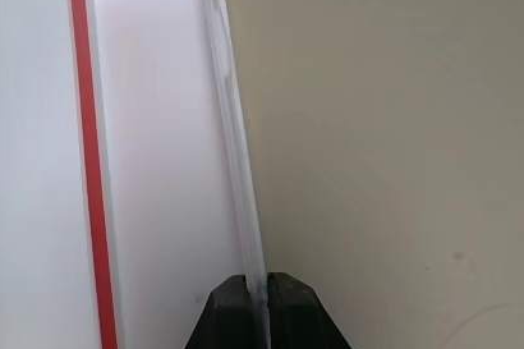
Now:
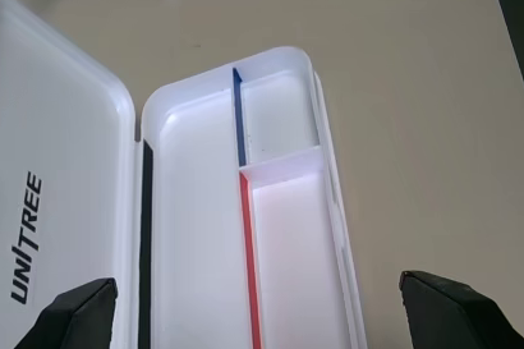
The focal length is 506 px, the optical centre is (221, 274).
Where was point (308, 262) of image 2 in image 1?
[179, 101]
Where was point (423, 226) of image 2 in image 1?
[340, 42]
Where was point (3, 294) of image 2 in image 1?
out of view
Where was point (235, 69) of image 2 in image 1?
out of view
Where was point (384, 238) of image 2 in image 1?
[285, 61]
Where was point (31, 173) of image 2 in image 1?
out of view
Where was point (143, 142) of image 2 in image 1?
out of view
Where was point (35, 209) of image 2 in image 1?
out of view
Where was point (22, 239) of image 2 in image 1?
out of view
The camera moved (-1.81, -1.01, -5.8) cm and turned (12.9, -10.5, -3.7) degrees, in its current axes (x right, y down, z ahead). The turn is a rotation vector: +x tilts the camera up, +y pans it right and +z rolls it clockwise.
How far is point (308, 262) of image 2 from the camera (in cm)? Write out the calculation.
Same point in image 1: (179, 101)
Lens distortion: small
Corrected for the turn = (179, 101) rotated by (-12.9, 10.5, 3.7) degrees = (279, 222)
Disparity in y = 222 - 262 = -40 px
Pixels from centre = 222 - 274 = -52 px
Depth = (focal length * move down - pixels from centre * move ahead) / disparity = (506 * (-1.01) - (-52) * (-5.8)) / (-40) = (-511.06 - 301.6) / (-40) = -812.66 / (-40) = 20.3 cm
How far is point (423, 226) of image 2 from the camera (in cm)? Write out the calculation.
Same point in image 1: (340, 42)
Lens distortion: small
Corrected for the turn = (340, 42) rotated by (-12.9, 10.5, 3.7) degrees = (442, 170)
Disparity in y = 170 - 226 = -56 px
Pixels from centre = 170 - 274 = -104 px
Depth = (focal length * move down - pixels from centre * move ahead) / disparity = (506 * (-1.01) - (-104) * (-5.8)) / (-56) = (-511.06 - 603.2) / (-56) = -1114.26 / (-56) = 19.9 cm
